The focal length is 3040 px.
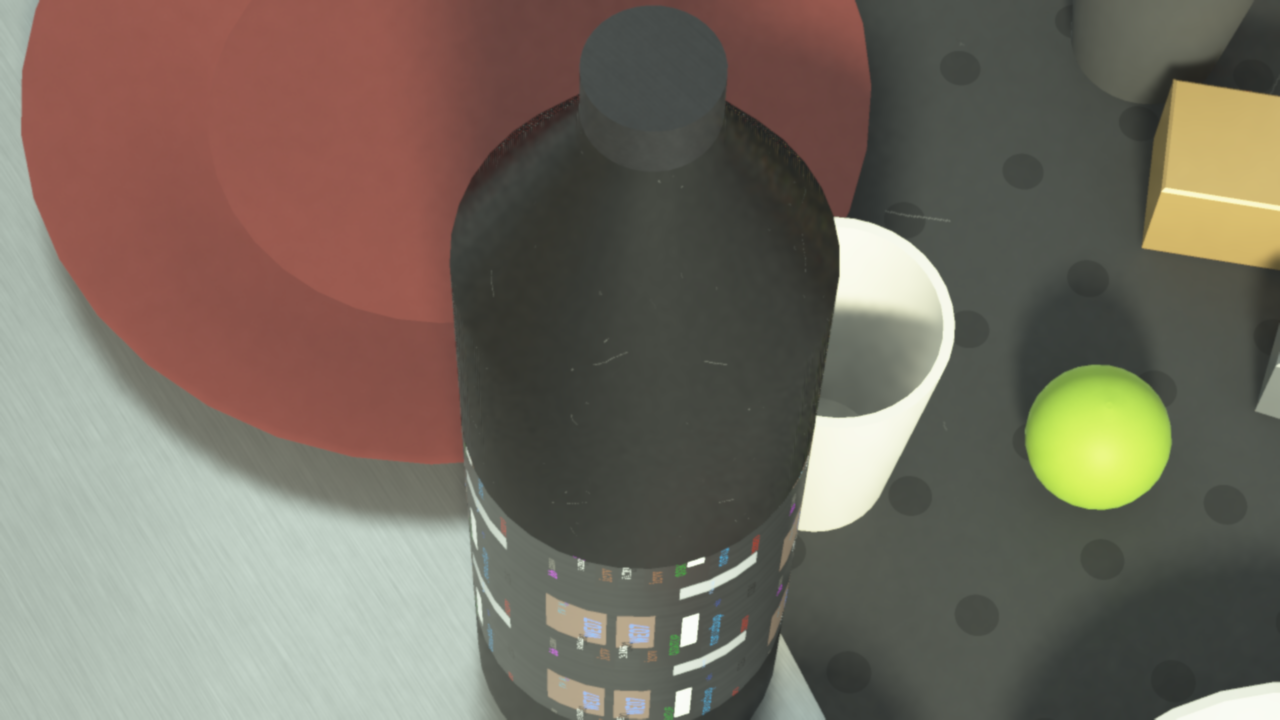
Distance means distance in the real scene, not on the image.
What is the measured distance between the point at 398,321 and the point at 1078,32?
23.6cm

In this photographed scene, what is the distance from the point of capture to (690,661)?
31.31 inches

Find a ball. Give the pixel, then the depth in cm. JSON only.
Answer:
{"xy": [1098, 437], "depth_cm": 87.7}

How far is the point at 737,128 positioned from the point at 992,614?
0.293m

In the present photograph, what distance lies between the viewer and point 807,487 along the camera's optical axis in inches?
34.20

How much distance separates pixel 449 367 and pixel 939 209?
165mm

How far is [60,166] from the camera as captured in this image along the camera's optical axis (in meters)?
0.935

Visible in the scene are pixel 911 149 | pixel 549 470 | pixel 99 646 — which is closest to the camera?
pixel 549 470

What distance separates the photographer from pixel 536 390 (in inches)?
26.16

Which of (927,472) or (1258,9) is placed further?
(1258,9)

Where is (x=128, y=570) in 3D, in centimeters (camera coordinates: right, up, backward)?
(-15.1, -6.2, -89.7)

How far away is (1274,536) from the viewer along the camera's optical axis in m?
0.909

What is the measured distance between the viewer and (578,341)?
0.653m

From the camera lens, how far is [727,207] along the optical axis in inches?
25.12

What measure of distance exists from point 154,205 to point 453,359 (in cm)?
10.7

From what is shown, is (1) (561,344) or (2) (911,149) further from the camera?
(2) (911,149)

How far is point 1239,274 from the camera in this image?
0.949 m

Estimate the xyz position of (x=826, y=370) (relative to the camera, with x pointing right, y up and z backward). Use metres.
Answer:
(0.056, -0.003, -0.909)
